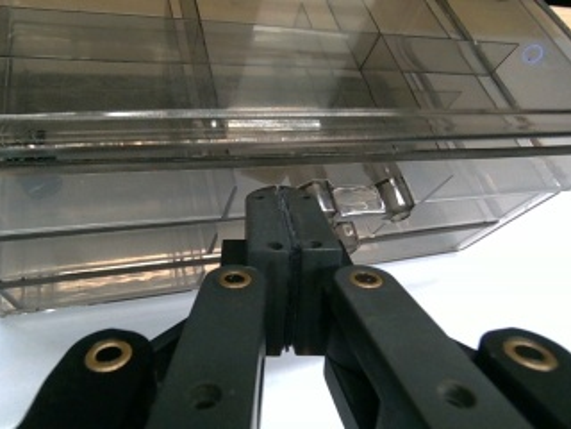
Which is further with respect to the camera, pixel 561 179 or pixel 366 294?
pixel 561 179

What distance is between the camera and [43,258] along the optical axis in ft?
0.363

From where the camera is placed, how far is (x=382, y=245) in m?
0.182

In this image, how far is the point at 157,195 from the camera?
100mm

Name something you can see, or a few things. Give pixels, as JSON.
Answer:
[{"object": "clear latch", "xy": [361, 197]}]

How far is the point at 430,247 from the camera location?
0.677 feet

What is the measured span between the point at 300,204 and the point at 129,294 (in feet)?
0.313

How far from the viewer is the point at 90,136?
0.255 feet

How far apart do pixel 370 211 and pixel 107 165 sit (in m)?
0.077

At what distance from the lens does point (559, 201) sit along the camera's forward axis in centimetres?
28.1

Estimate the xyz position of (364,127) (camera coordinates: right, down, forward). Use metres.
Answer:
(0.021, -0.023, 0.105)

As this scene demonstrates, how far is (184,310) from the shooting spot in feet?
0.551

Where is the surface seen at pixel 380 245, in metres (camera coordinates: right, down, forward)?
(0.043, 0.014, 0.182)

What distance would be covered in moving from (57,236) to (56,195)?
0.070ft

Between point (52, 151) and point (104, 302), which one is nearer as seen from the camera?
point (52, 151)

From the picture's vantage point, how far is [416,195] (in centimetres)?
14.1

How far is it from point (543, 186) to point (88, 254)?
6.87 inches

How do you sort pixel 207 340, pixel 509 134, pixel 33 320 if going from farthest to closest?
pixel 33 320, pixel 509 134, pixel 207 340
